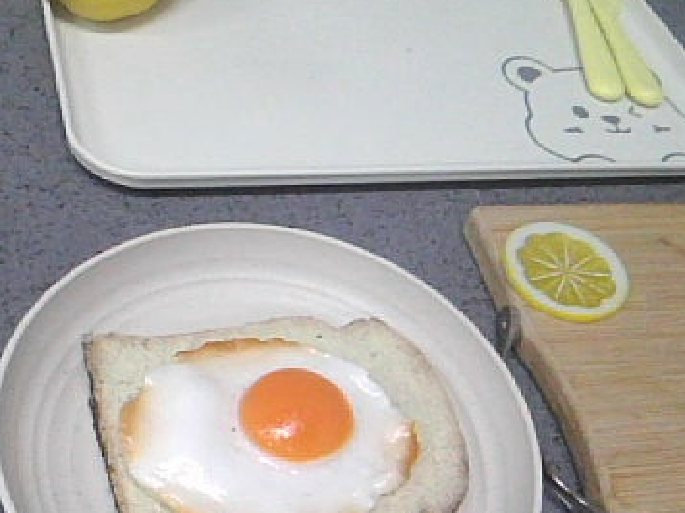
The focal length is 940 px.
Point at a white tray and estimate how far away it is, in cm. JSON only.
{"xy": [269, 78], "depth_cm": 50.2}
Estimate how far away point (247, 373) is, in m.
0.348
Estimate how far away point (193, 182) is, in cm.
43.3
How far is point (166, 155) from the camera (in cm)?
45.0
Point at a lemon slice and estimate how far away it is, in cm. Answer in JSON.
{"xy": [566, 270], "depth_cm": 43.0}
